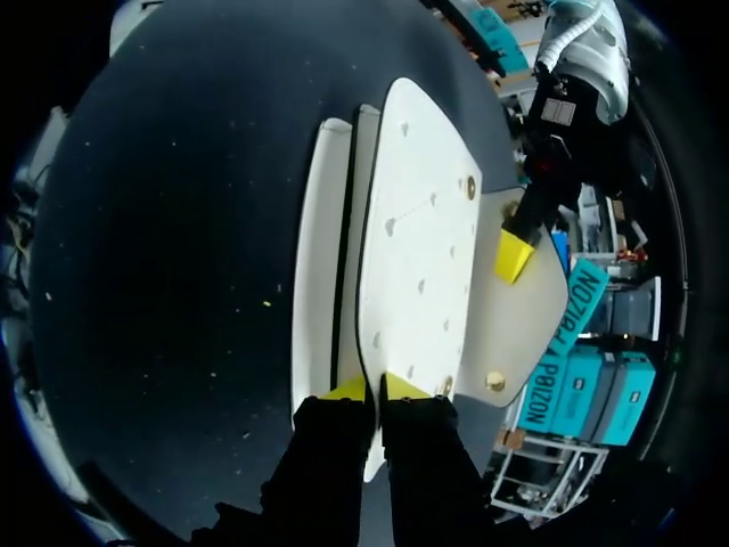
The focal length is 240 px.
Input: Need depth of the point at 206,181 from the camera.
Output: Somewhere near 0.085 m.
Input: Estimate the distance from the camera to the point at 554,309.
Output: Approximately 0.143 m.
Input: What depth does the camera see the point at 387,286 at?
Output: 0.104 m.
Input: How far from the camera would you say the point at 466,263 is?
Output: The camera is 0.167 m from the point at 466,263.
